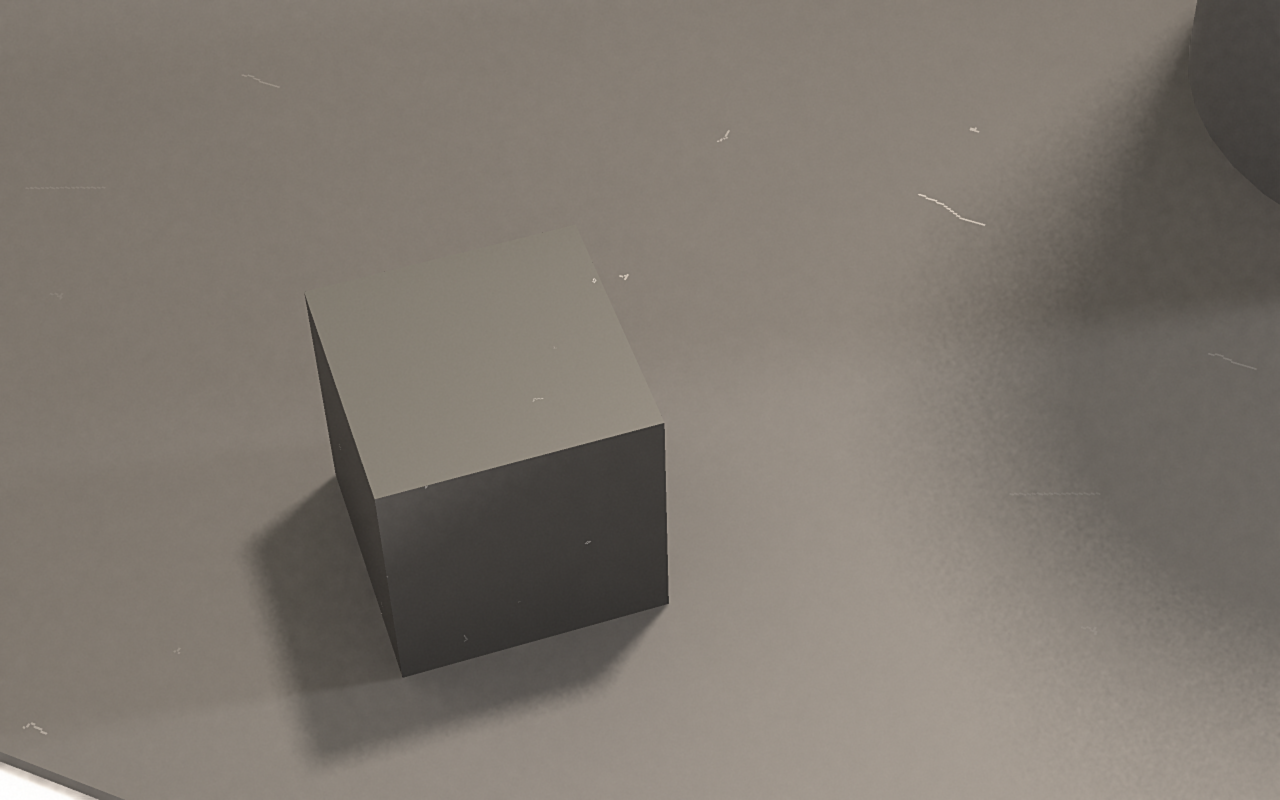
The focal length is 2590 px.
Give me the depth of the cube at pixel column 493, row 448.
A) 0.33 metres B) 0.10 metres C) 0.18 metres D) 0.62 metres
A
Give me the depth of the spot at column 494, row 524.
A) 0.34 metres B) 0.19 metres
A
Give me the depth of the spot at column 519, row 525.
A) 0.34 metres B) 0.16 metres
A
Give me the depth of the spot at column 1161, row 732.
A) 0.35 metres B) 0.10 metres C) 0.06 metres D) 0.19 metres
A
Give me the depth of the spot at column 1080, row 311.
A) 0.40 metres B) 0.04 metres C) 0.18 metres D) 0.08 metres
A
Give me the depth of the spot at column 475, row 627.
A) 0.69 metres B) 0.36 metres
B
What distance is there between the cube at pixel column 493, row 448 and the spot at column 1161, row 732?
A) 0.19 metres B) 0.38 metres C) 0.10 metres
C
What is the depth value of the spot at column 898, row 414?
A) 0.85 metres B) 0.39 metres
B
